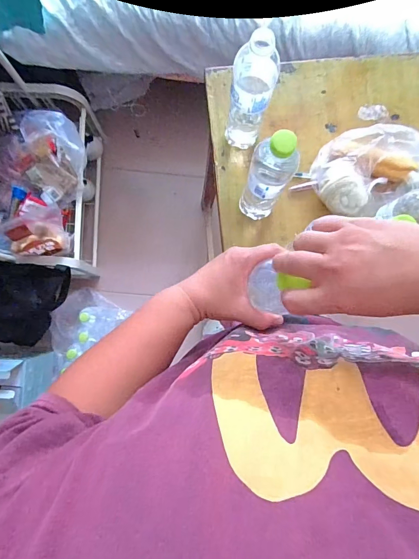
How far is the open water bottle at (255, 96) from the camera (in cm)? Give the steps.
Edge pixels: (261, 27), (246, 149)
Actual size ≈ 18.9 cm
Apparent size = sqrt((261 - 246)^2 + (149 - 27)^2) = 123 px
Focal length ≈ 350 px
Distance = focal length * actual size / apparent size = 350 * 18.9 / 123 = 53.8 cm
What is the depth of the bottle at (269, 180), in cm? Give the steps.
Edge pixels: (286, 129), (255, 220)
Actual size ≈ 14.5 cm
Apparent size = sqrt((286 - 255)^2 + (220 - 129)^2) = 96 px
Distance = focal length * actual size / apparent size = 350 * 14.5 / 96 = 52.9 cm
